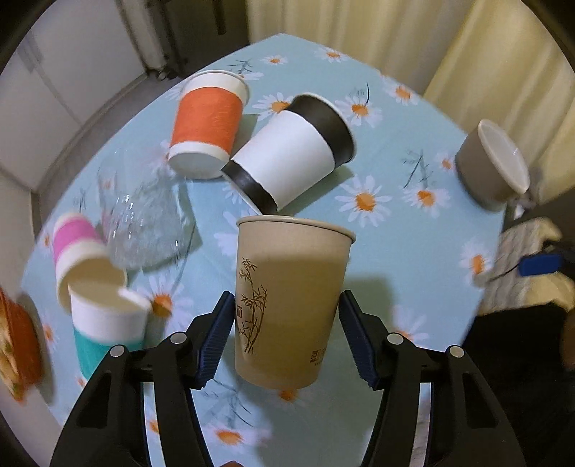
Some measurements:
### How about the tan paper cup near [292, 261], does it exceed 3 cm across? Yes or no?
Yes.

### how far is it the teal-banded cup near [108, 315] to the tan paper cup near [292, 261]
Roughly is fine.
About 13 cm.

### What depth would a depth sensor at the camera report for the tan paper cup near [292, 261]? Roughly is fine.
About 10 cm.

